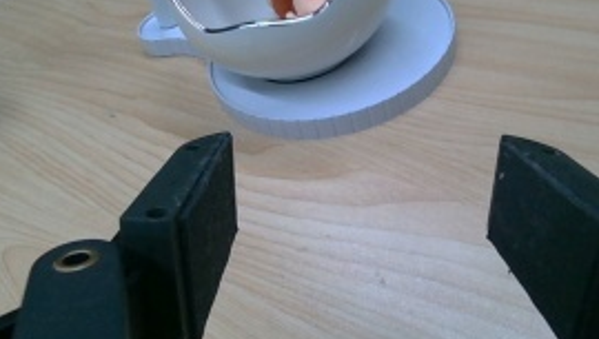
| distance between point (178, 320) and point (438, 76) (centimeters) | 24 |
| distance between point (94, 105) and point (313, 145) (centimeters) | 19 |
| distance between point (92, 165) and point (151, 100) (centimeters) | 6 |
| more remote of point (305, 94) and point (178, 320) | point (305, 94) |
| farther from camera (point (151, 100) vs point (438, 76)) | point (151, 100) |
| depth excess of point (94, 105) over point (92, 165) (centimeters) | 5 |
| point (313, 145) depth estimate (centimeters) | 28 |
